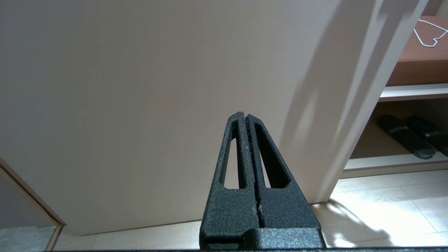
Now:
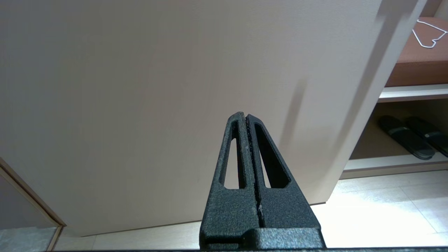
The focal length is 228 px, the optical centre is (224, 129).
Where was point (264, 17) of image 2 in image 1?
[265, 15]
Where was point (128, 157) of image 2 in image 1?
[128, 156]
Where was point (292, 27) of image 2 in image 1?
[293, 26]
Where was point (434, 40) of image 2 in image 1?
[435, 39]
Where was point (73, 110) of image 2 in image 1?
[73, 109]
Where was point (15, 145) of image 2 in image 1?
[15, 144]
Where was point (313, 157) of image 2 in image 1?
[314, 156]
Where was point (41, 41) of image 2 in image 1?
[40, 39]
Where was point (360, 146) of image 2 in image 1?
[360, 145]
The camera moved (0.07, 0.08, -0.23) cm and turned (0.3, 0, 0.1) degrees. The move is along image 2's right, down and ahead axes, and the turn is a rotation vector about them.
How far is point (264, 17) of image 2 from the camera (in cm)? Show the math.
Match in image 1: (265, 15)
Lens distortion: small
Corrected for the turn = (265, 15) rotated by (-0.3, 0, -0.1) degrees = (265, 16)
Disparity in x = 265 - 264 = 1 px, too small to triangulate
Depth by eye ~ 41.3 cm
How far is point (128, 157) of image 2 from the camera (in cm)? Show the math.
Match in image 1: (128, 156)
Lens distortion: small
Corrected for the turn = (128, 156) rotated by (-0.3, 0, -0.1) degrees = (128, 157)
Disparity in x = 128 - 128 = 0 px, too small to triangulate
Depth by eye ~ 58.2 cm
